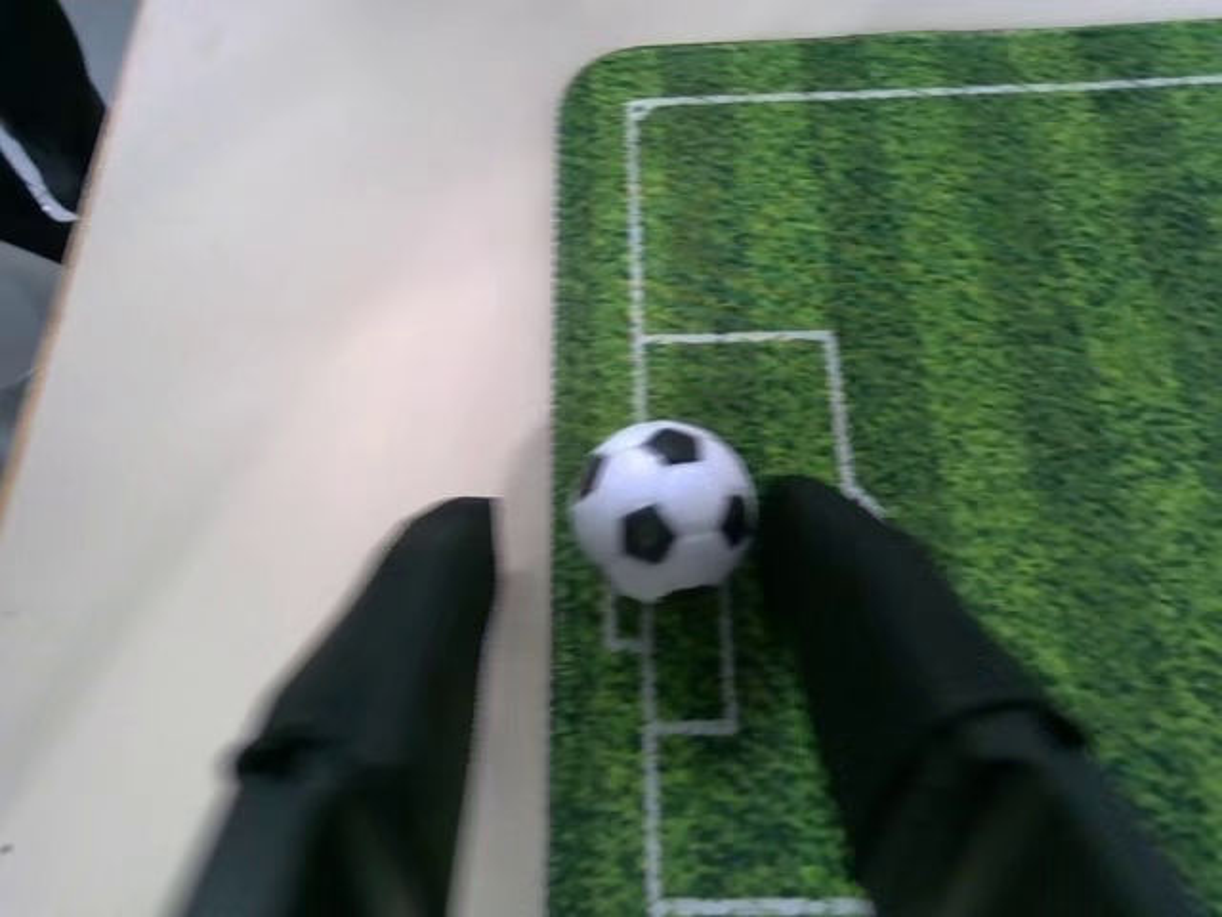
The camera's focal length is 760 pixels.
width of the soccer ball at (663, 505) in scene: 2.1 cm
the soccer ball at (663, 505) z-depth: 8.5 cm
